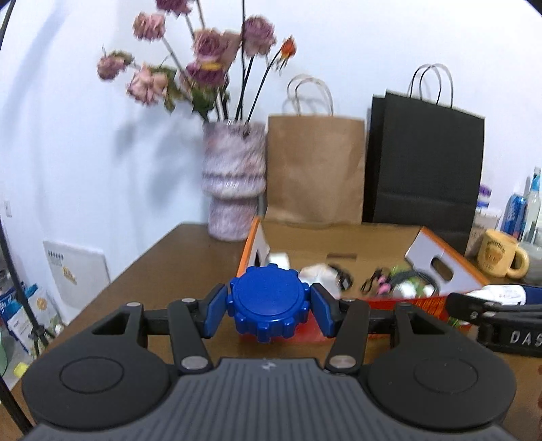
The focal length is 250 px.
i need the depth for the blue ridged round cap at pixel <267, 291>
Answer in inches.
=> 5.7 in.
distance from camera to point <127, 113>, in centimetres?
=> 56.7 cm.
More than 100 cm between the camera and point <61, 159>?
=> No.
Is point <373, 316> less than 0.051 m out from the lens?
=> No.
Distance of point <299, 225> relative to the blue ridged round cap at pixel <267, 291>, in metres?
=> 0.312 m.
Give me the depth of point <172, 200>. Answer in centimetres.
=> 63.5 cm.
